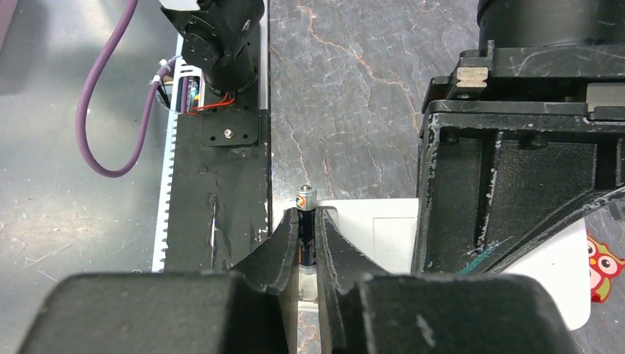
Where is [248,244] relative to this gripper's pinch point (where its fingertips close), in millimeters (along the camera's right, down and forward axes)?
(-68, 57, 204)

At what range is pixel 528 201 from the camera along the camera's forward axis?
0.12 m

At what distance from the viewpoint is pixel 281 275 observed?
7.4 cm

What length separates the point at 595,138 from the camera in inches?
4.23

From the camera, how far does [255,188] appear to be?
1.227 ft

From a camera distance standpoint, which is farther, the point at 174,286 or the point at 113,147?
the point at 113,147

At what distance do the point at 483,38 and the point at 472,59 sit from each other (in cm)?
4.7

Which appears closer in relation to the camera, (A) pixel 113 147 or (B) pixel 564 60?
(B) pixel 564 60

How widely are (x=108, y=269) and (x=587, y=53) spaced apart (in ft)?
1.39

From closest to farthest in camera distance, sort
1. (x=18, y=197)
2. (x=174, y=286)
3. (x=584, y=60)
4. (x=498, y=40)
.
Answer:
(x=174, y=286)
(x=584, y=60)
(x=498, y=40)
(x=18, y=197)

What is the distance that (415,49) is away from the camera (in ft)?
1.42

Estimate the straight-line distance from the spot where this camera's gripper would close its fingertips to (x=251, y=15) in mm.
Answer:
250

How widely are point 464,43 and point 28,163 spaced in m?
0.59

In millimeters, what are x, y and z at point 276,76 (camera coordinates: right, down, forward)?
(-47, -135, 426)

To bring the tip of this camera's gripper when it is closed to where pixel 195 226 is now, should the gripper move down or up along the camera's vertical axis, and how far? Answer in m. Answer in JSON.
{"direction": "down", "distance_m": 0.037}

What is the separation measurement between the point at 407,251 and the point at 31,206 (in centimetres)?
44.3

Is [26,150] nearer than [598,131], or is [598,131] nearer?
[598,131]

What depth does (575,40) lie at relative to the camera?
0.11 meters

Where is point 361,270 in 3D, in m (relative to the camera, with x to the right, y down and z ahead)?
(0.012, 0.023, 0.078)

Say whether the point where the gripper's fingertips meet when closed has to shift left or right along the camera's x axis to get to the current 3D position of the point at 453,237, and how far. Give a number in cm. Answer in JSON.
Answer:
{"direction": "right", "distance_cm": 5.9}

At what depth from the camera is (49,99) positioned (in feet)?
1.40

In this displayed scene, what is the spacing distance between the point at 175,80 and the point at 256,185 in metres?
0.19

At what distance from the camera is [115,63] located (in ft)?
1.45

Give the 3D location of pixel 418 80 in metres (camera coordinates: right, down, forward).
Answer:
(0.140, -0.127, 0.416)

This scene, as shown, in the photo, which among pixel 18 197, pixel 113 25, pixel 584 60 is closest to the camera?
pixel 584 60

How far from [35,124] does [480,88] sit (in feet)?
1.71

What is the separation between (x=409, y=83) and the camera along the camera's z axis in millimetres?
415
